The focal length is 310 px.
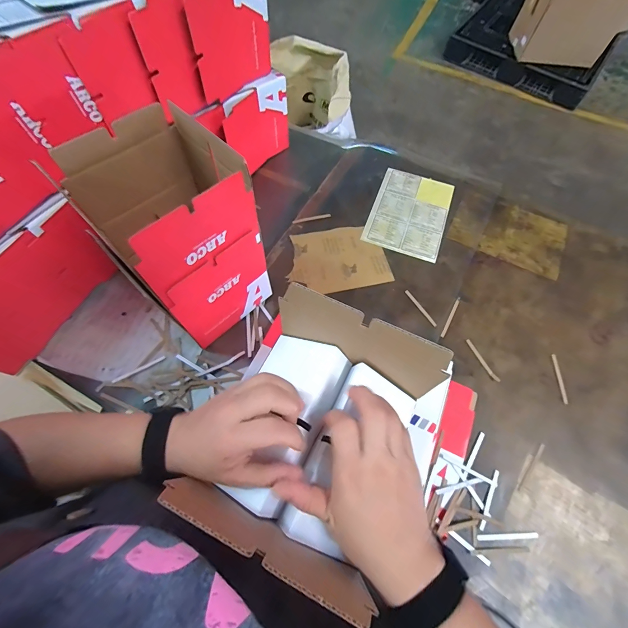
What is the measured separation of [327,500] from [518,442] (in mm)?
453

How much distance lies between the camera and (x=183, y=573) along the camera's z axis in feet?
0.579

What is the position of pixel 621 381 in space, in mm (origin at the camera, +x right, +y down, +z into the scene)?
(579, 126, 592)

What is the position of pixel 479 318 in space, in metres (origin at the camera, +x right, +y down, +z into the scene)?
(0.345, 0.010, 0.655)

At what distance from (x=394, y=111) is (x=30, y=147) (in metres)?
2.276

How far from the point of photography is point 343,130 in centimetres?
111.7

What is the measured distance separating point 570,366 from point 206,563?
70.0 centimetres

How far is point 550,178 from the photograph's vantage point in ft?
6.302

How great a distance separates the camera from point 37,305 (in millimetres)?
568

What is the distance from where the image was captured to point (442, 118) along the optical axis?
2367 mm

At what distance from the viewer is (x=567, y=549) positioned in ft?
1.570

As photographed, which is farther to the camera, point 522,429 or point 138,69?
point 522,429

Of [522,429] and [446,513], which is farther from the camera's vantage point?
[522,429]

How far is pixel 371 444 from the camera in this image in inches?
10.18

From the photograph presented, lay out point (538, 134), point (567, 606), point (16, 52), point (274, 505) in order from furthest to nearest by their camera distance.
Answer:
1. point (538, 134)
2. point (567, 606)
3. point (16, 52)
4. point (274, 505)

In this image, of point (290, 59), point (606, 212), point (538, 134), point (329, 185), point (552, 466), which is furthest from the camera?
point (538, 134)

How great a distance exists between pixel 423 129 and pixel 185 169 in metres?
2.212

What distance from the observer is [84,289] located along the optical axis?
631 mm

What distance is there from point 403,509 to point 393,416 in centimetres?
7.0

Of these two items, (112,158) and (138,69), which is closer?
(112,158)

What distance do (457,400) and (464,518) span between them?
183mm

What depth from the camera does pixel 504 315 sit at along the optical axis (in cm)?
66.0

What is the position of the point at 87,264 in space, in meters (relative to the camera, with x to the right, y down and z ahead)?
(-0.441, -0.096, 0.610)
